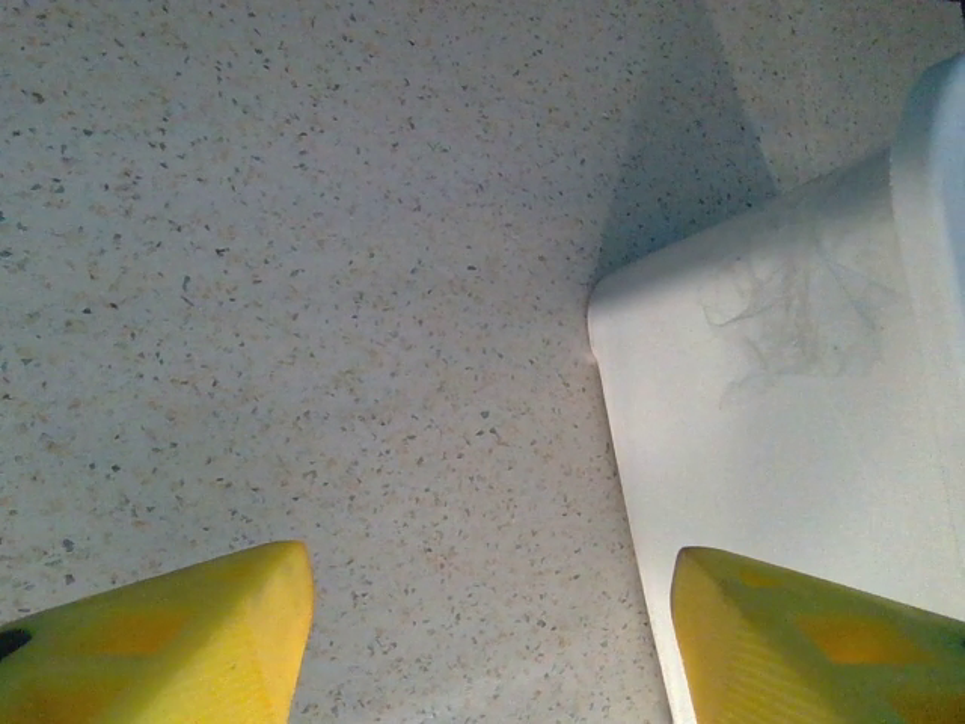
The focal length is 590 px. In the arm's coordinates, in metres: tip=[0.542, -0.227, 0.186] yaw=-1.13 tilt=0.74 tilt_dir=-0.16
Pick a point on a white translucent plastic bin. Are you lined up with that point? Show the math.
White translucent plastic bin: at (784, 453)
Going straight down, the gripper lands at: (308, 486)
Gap right in the image ≈ 0.135 m
Gap up in the image ≈ 0.016 m
Image right, in the arm's axes = (cos(yaw), sin(yaw)) = (cos(-1.13), sin(-1.13)) = (0.427, -0.904)
Image up, in the arm's axes = (-sin(yaw), cos(yaw)) = (0.904, 0.427)
Move = gap right × image right + gap up × image up = 0.135 × (0.427, -0.904) + 0.016 × (0.904, 0.427) = (0.072, -0.115) m
New position = tip + move = (0.542, -0.227) + (0.072, -0.115) = (0.614, -0.342) m
Distance to move = √(0.072² + (-0.115)²) = 0.136 m
Lined up (within 0.02 m)? 0.136 ≥ 0.02, so no
